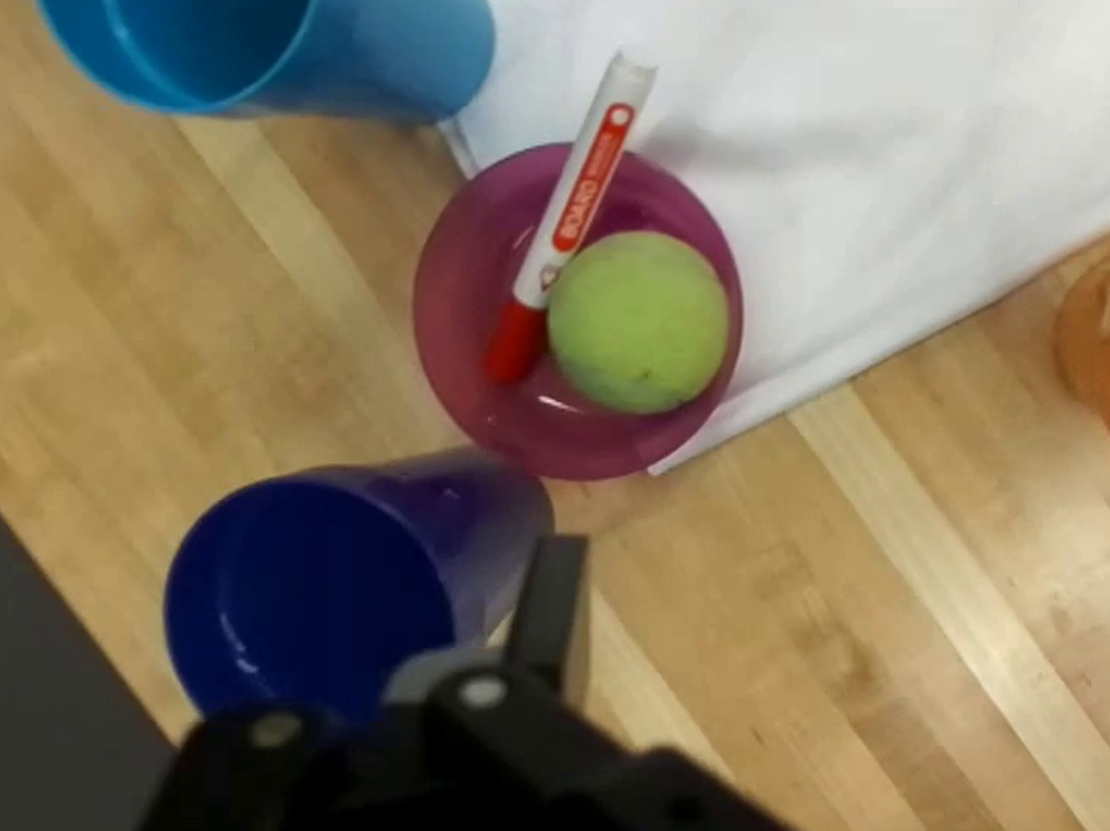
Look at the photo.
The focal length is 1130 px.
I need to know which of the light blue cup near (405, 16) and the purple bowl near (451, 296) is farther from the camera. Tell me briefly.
the purple bowl
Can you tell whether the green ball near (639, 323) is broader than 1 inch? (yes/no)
yes
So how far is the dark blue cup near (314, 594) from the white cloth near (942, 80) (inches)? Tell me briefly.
Just about 11 inches.
